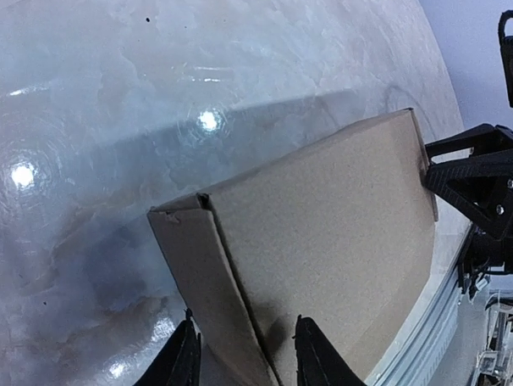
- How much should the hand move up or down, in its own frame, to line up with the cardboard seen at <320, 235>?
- up: 0.022 m
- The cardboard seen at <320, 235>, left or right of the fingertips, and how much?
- right: 0.028 m
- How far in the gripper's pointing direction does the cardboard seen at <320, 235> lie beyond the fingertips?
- 0.026 m
